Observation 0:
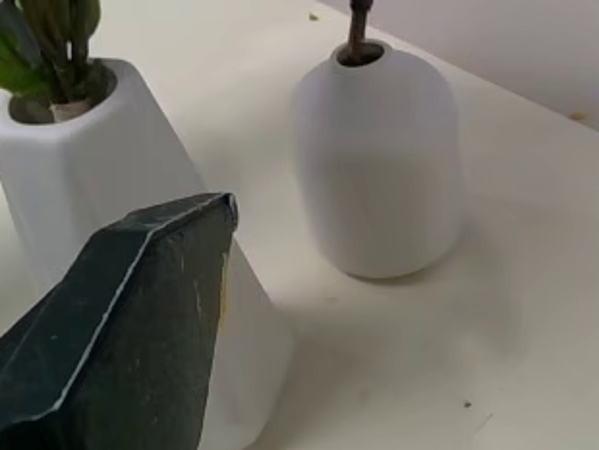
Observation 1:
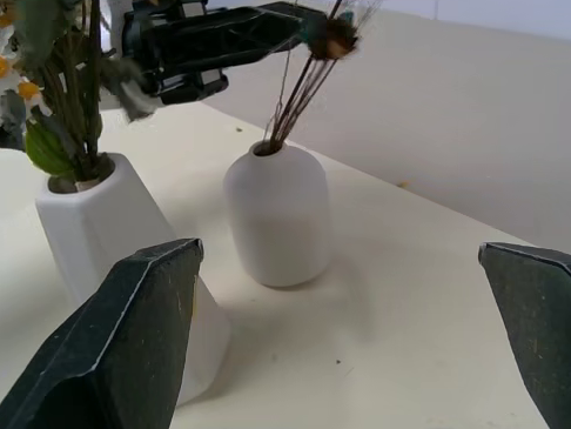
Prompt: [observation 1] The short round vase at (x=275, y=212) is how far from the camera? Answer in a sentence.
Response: The short round vase at (x=275, y=212) is at a depth of 11.5in.

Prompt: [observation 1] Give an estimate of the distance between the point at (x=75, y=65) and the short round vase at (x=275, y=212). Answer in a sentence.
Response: The distance from the point at (x=75, y=65) to the short round vase at (x=275, y=212) is 5.5in.

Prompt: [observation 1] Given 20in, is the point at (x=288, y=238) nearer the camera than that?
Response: yes

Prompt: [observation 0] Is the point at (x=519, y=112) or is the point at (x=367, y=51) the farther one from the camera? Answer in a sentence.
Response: Of the point at (x=519, y=112) and the point at (x=367, y=51), the one farther from the camera is the point at (x=519, y=112).

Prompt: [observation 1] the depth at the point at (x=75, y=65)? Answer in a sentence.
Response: The camera sees the point at (x=75, y=65) at a depth of 7.9in.

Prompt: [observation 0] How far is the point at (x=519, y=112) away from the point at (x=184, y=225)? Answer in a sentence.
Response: The 3D distance between the point at (x=519, y=112) and the point at (x=184, y=225) comes to 13.8in.

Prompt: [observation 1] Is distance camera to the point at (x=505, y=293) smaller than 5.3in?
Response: yes

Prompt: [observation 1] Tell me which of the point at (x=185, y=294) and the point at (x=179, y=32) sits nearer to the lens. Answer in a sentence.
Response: Weighing the point at (x=185, y=294) against the point at (x=179, y=32) for camera distance, the nearer is the point at (x=185, y=294).

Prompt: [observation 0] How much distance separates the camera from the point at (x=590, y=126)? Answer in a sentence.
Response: The depth of the point at (x=590, y=126) is 15.3in.

